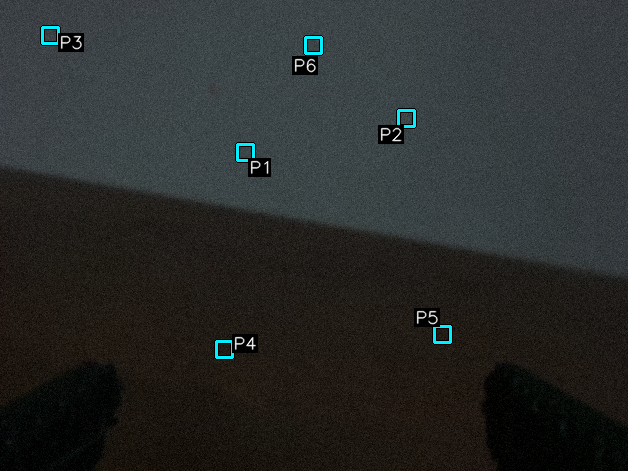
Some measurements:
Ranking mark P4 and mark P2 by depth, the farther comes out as mark P2.
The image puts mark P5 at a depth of 43.7 cm.
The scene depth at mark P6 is 53.3 cm.
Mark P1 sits 59.8 cm from the camera.
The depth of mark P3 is 55.2 cm.
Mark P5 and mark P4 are 22.1 cm apart.
